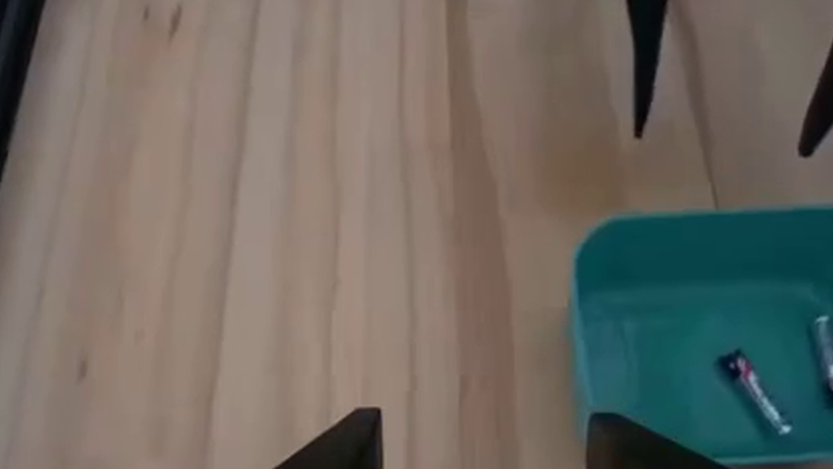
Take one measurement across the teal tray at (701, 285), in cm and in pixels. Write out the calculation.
True span: about 11.2 cm
Edge pixels: (771, 211), (782, 462)
Span in pixels = sqrt((782 - 771)^2 + (462 - 211)^2) = 251 px
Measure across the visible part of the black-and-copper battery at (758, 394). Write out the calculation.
True span: about 4.3 cm
Edge pixels: (727, 355), (788, 432)
Span in pixels = sqrt((788 - 727)^2 + (432 - 355)^2) = 98 px
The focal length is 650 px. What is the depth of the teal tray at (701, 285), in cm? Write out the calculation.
Depth = focal length * true span / span in pixels = 650 * 11.2 / 251 = 29.0 cm
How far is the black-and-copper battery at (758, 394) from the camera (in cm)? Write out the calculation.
Depth = focal length * true span / span in pixels = 650 * 4.3 / 98 = 28.5 cm
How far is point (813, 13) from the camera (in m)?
0.39
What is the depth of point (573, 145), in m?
0.35
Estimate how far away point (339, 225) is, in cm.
33.8
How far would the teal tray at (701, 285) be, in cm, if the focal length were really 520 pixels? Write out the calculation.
Depth = focal length * true span / span in pixels = 520 * 11.2 / 251 = 23.2 cm
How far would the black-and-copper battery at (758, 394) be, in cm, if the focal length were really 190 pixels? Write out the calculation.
Depth = focal length * true span / span in pixels = 190 * 4.3 / 98 = 8.3 cm
